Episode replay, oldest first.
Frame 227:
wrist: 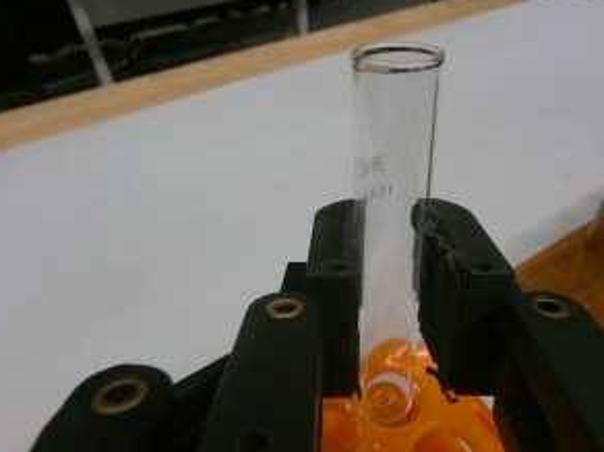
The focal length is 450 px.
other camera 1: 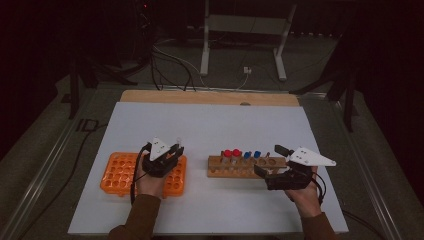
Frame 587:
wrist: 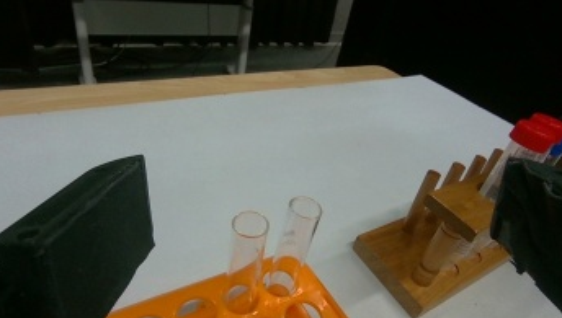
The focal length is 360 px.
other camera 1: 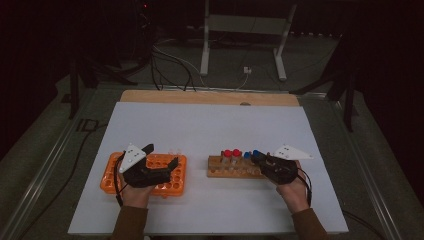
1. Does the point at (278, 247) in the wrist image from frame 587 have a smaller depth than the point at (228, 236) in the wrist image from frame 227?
Yes
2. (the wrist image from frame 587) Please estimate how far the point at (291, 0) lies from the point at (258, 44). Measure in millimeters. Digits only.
366
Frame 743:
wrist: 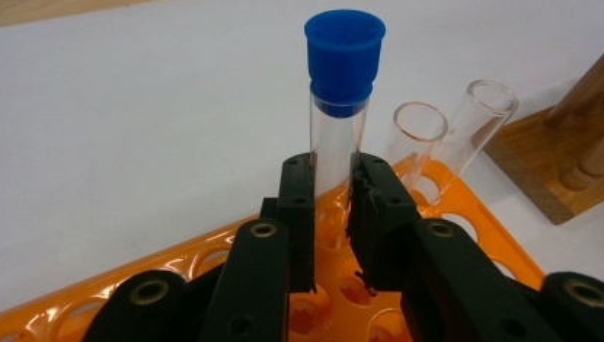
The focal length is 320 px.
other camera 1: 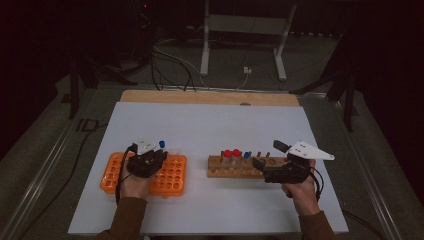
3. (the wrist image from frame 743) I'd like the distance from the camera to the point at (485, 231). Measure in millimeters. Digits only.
127
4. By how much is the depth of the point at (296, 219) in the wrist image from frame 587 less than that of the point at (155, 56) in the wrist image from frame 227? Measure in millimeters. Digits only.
1730
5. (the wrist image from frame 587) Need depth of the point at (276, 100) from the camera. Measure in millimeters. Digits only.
468
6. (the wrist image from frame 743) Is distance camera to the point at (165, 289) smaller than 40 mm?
No
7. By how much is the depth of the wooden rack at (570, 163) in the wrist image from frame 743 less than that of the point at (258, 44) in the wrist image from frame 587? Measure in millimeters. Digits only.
2270
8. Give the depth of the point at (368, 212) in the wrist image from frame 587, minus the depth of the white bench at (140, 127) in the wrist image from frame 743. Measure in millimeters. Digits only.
105
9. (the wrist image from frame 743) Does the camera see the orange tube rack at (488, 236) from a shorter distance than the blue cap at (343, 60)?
No
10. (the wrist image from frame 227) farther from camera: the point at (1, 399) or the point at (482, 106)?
point at (482, 106)
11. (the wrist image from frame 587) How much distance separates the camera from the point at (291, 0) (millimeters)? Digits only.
2393
